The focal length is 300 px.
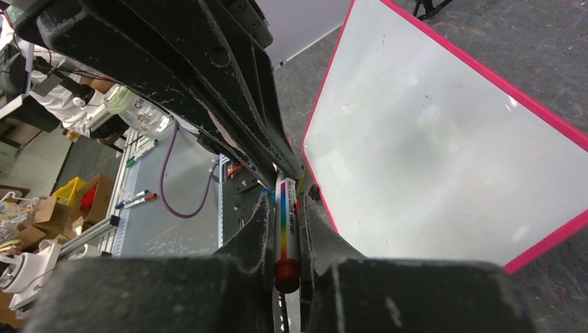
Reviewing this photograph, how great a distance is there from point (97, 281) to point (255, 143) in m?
0.121

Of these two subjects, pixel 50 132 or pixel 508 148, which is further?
pixel 50 132

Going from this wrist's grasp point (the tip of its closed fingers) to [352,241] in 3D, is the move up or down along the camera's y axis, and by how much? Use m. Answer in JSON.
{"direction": "down", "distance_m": 0.077}

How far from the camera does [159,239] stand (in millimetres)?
697

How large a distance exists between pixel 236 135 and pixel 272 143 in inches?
0.73

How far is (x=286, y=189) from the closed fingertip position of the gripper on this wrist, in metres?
0.006

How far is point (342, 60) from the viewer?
40.9 cm

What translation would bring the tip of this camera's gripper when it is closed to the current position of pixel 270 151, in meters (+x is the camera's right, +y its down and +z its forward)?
(-0.010, -0.025, 0.005)

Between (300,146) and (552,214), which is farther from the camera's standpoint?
(300,146)

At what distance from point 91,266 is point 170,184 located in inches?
31.96

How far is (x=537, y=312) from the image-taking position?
0.978 feet

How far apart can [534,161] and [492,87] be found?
61mm

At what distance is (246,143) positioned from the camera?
0.150 m

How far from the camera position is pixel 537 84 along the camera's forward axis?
1.314 feet

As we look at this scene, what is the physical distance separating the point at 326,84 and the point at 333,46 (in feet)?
0.921

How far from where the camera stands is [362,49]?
36.6cm

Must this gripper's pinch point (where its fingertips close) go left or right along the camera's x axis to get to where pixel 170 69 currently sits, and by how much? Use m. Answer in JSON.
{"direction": "left", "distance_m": 0.048}

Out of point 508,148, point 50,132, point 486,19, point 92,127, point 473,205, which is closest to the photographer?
point 508,148

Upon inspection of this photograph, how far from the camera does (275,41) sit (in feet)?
2.636

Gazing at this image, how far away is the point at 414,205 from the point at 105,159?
3906 mm

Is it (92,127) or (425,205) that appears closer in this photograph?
(425,205)

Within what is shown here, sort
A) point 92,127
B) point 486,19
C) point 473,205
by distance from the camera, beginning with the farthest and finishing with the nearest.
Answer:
point 92,127, point 486,19, point 473,205

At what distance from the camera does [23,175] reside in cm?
422.4

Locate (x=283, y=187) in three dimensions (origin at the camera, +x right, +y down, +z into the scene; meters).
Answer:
(-0.004, 0.010, 0.152)

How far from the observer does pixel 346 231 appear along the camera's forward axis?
40.0cm

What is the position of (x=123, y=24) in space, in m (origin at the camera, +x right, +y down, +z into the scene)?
(-0.060, -0.051, 0.105)

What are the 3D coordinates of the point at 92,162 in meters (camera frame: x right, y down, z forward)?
(-2.443, -0.060, 3.636)
